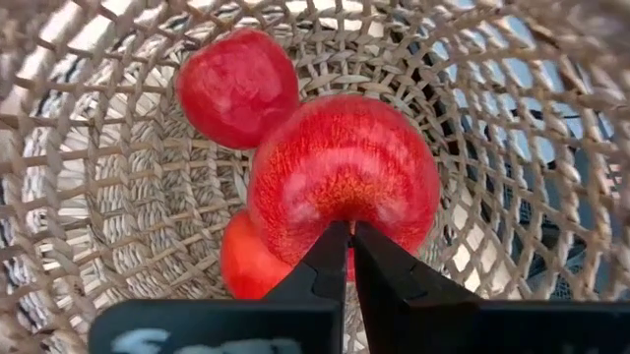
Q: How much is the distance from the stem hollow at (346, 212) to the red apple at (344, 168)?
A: 1.5 cm.
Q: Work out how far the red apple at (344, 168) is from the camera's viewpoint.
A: 10.8 cm.
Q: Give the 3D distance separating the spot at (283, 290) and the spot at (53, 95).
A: 19.6 cm.
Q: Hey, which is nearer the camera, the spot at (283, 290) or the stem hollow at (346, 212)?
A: The spot at (283, 290).
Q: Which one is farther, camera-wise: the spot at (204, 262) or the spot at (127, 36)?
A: The spot at (204, 262).
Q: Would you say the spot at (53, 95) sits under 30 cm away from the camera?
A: Yes.
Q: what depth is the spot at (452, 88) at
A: 26.3 cm.
